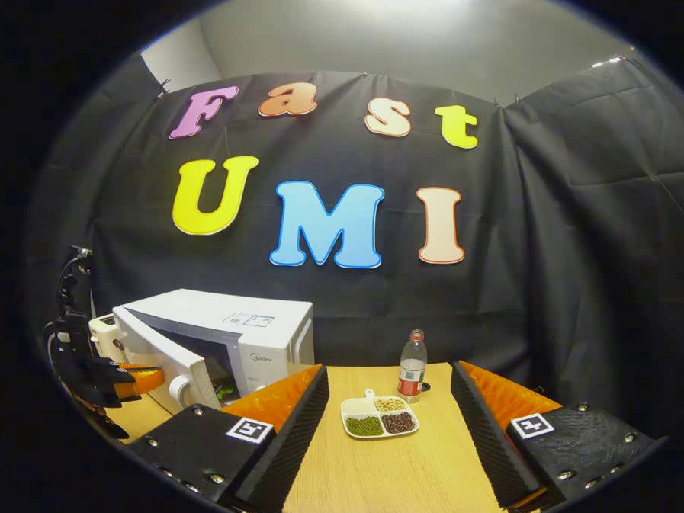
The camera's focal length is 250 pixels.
The spot at pixel (367, 274) or the spot at pixel (203, 319): which one is farther away from the camera? spot at pixel (367, 274)
Which of these two is further from the camera: the spot at pixel (579, 202), the spot at pixel (534, 363)? spot at pixel (534, 363)
Depth estimate for the spot at pixel (176, 265), please. (Unit: inches) Just the number. 27.8
distance from camera to the spot at pixel (386, 446)? (Unit: inches) Just the number. 12.4
Compute the depth of the spot at pixel (373, 376) in camera coordinates. (Unit: inches) Just the number. 23.8
Any idea how far the spot at pixel (534, 363) is from the spot at pixel (176, 265)? (Unit: inches) Just the number. 53.0
